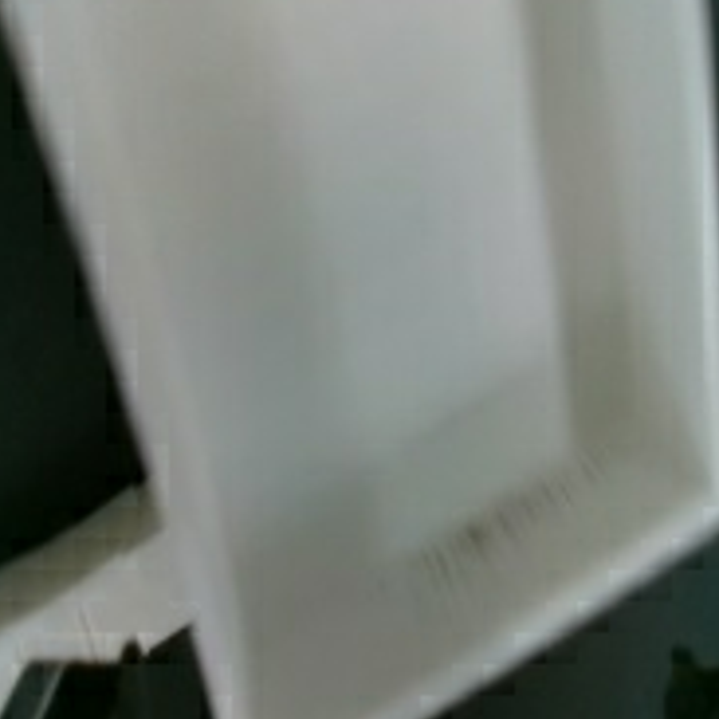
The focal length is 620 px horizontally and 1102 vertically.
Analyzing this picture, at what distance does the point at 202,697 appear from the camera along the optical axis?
0.759 feet

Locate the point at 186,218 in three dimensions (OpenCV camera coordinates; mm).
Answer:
(-55, -25, 200)

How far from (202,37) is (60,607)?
109 mm

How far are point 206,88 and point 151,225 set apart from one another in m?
0.030

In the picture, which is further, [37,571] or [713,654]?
[713,654]

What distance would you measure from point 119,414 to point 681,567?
23.4cm

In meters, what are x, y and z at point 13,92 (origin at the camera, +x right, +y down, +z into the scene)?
(-0.105, -0.046, 0.190)

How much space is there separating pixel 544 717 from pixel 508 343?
102 mm

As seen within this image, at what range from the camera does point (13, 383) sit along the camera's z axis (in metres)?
0.204

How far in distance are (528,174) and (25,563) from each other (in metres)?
0.188

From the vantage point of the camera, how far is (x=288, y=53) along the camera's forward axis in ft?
0.649

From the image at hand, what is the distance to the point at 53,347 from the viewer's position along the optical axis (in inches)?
8.05

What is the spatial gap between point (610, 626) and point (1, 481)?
0.239 m

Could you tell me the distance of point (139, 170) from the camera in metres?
0.195

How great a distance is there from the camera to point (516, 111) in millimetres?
215

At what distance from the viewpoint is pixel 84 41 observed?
18.6 cm

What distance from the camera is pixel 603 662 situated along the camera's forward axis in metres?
0.271

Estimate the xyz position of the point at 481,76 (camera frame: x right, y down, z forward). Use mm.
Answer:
(41, -54, 211)

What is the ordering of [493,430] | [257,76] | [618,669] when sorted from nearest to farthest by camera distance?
[257,76]
[493,430]
[618,669]

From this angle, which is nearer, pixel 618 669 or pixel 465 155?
pixel 465 155

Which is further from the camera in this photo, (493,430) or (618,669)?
(618,669)

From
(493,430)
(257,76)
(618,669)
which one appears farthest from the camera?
(618,669)

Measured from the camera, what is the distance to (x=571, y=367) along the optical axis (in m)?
0.235
